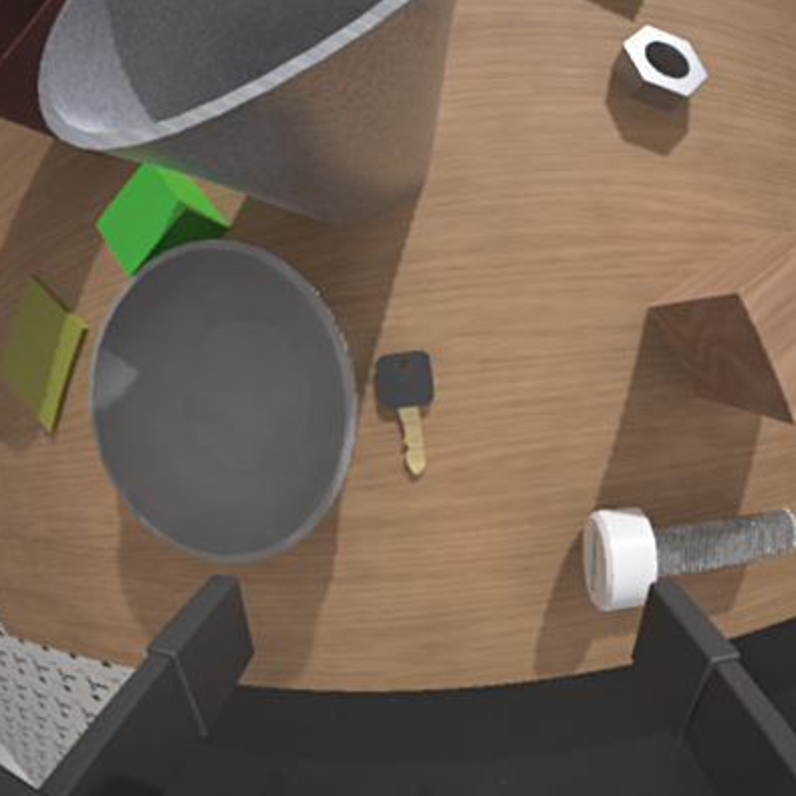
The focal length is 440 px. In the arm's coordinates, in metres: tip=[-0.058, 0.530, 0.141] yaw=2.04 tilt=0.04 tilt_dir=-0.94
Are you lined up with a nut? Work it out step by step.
Nut: pixel (664, 57)
Spot straight below the gripper: (451, 519)
Error right in the picture ≈ 0.088 m
Error up in the picture ≈ 0.203 m
Picture right, in the arm's axes = (cos(yaw), sin(yaw)) = (cos(2.04), sin(2.04)) = (-0.452, 0.892)
Picture up, in the arm's axes = (-sin(yaw), cos(yaw)) = (-0.892, -0.452)
Move = error right · picture right + error up · picture up = 0.088 · (-0.452, 0.892) + 0.203 · (-0.892, -0.452) = (-0.221, -0.013) m
New position = tip + move = (-0.058, 0.530) + (-0.221, -0.013) = (-0.279, 0.517) m
Length of the move = √((-0.221)² + (-0.013)²) = 0.221 m
Lined up (within 0.02 m)? 0.221 ≥ 0.02, so no
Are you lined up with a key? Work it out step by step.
Key: pixel (408, 395)
Spot straight below the gripper: (451, 519)
Error right in the picture ≈ -0.016 m
Error up in the picture ≈ 0.050 m
Picture right, in the arm's axes = (cos(yaw), sin(yaw)) = (cos(2.04), sin(2.04)) = (-0.452, 0.892)
Picture up, in the arm's axes = (-sin(yaw), cos(yaw)) = (-0.892, -0.452)
Move = error right · picture right + error up · picture up = -0.016 · (-0.452, 0.892) + 0.050 · (-0.892, -0.452) = (-0.037, -0.037) m
New position = tip + move = (-0.058, 0.530) + (-0.037, -0.037) = (-0.095, 0.493) m
Length of the move = √((-0.037)² + (-0.037)²) = 0.052 m
Lined up (within 0.02 m)? 0.052 ≥ 0.02, so no
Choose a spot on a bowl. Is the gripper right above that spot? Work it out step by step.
Bowl: pixel (222, 402)
Spot straight below the gripper: (451, 519)
Error right in the picture ≈ -0.093 m
Error up in the picture ≈ 0.047 m
Picture right, in the arm's axes = (cos(yaw), sin(yaw)) = (cos(2.04), sin(2.04)) = (-0.452, 0.892)
Picture up, in the arm's axes = (-sin(yaw), cos(yaw)) = (-0.892, -0.452)
Move = error right · picture right + error up · picture up = -0.093 · (-0.452, 0.892) + 0.047 · (-0.892, -0.452) = (0.000, -0.104) m
New position = tip + move = (-0.058, 0.530) + (0.000, -0.104) = (-0.058, 0.426) m
Length of the move = √(0.000² + (-0.104)²) = 0.104 m
Lined up (within 0.02 m)? 0.104 ≥ 0.02, so no
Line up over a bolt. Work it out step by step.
Bolt: pixel (674, 549)
Spot straight below the gripper: (451, 519)
Error right in the picture ≈ 0.084 m
Error up in the picture ≈ -0.001 m
Picture right, in the arm's axes = (cos(yaw), sin(yaw)) = (cos(2.04), sin(2.04)) = (-0.452, 0.892)
Picture up, in the arm's axes = (-sin(yaw), cos(yaw)) = (-0.892, -0.452)
Move = error right · picture right + error up · picture up = 0.084 · (-0.452, 0.892) + (-0.001) · (-0.892, -0.452) = (-0.037, 0.075) m
New position = tip + move = (-0.058, 0.530) + (-0.037, 0.075) = (-0.095, 0.605) m
Length of the move = √((-0.037)² + 0.075²) = 0.084 m
Lined up to begin with (within 0.02 m)? 0.084 ≥ 0.02, so no
